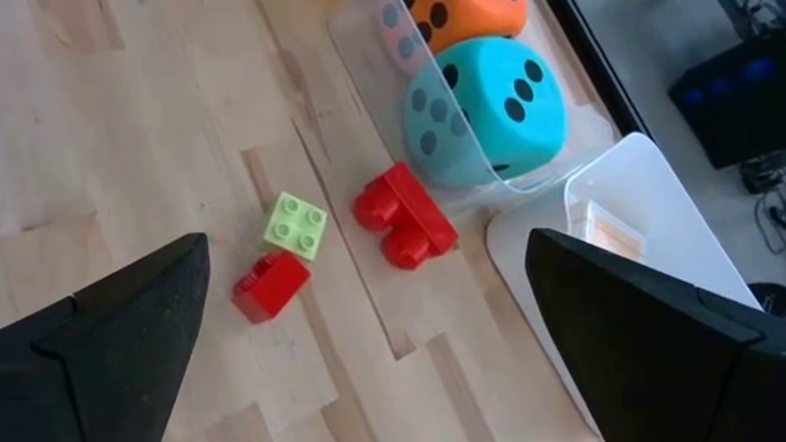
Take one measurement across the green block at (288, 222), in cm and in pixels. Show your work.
True span ~ 3.2 cm
Edge pixels: (270, 214), (321, 237)
Apparent span = sqrt((321 - 270)**2 + (237 - 214)**2) = 56 px
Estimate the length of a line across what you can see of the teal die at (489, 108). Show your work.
True span ~ 10.6 cm
Edge pixels: (405, 126), (560, 94)
Apparent span = sqrt((560 - 405)**2 + (126 - 94)**2) = 158 px
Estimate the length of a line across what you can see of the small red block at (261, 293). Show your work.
True span ~ 4.0 cm
Edge pixels: (243, 312), (296, 259)
Apparent span = sqrt((296 - 243)**2 + (312 - 259)**2) = 75 px
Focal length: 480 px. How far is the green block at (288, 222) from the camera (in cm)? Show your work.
Distance = focal length * true span / apparent span = 480 * 3.2 / 56 = 27.4 cm
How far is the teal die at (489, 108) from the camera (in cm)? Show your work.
Distance = focal length * true span / apparent span = 480 * 10.6 / 158 = 32.2 cm
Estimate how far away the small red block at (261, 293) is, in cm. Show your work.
Distance = focal length * true span / apparent span = 480 * 4.0 / 75 = 25.6 cm
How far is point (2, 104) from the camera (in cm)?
24.8
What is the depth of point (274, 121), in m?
0.317
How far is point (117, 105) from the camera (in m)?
0.275
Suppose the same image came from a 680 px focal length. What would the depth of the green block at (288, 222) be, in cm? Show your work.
Distance = focal length * true span / apparent span = 680 * 3.2 / 56 = 38.9 cm
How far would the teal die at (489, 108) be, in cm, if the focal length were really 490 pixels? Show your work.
Distance = focal length * true span / apparent span = 490 * 10.6 / 158 = 32.9 cm
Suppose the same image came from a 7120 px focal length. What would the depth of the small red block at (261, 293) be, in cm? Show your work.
Distance = focal length * true span / apparent span = 7120 * 4.0 / 75 = 379.7 cm
